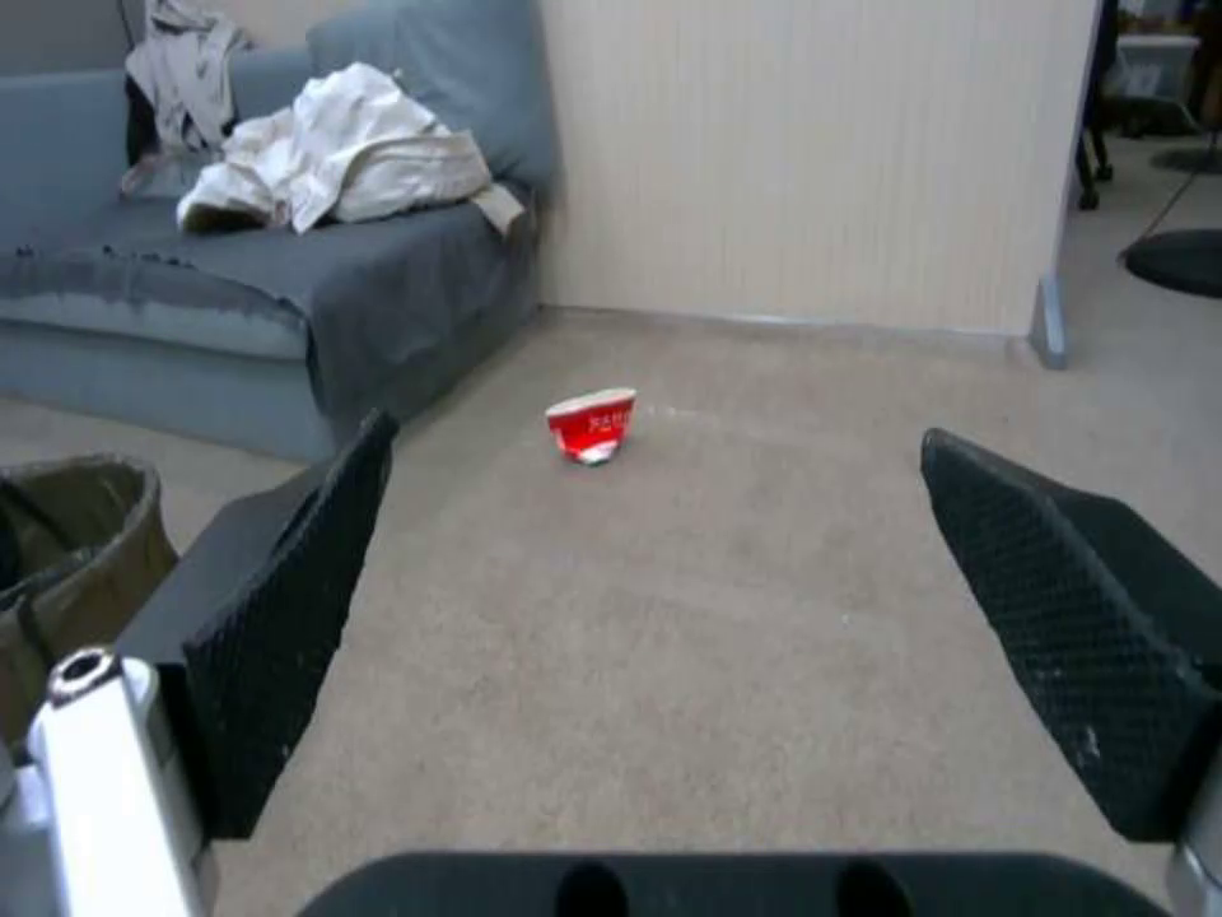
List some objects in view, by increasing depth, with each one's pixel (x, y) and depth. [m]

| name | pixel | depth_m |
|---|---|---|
| brown fabric basket | [92, 544] | 0.657 |
| blue sofa | [275, 341] | 1.050 |
| red paper cup | [589, 428] | 1.085 |
| dark gray blanket | [372, 298] | 1.102 |
| blue cushion | [124, 269] | 1.173 |
| white crumpled cloth | [351, 145] | 1.260 |
| beige partition panel | [899, 163] | 1.315 |
| blue cushion | [480, 65] | 1.431 |
| black round base | [1189, 261] | 1.515 |
| blue cushion | [262, 82] | 1.658 |
| blue cushion | [63, 150] | 1.678 |

